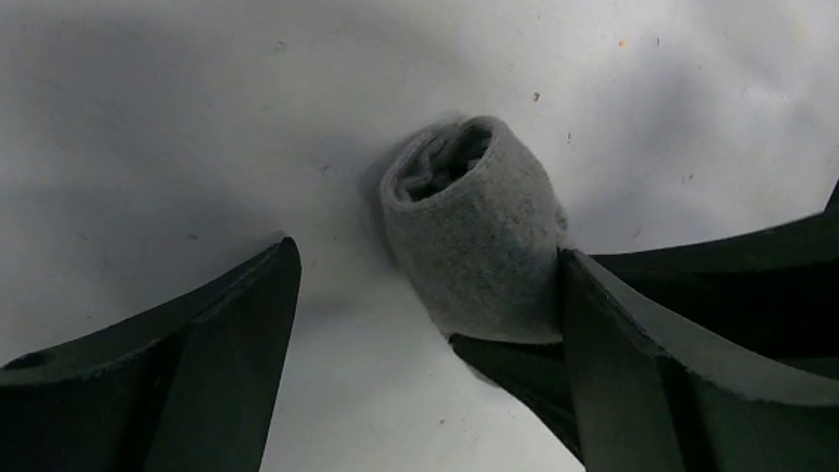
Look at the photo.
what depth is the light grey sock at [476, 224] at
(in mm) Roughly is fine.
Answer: 132 millimeters
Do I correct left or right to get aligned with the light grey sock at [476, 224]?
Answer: right
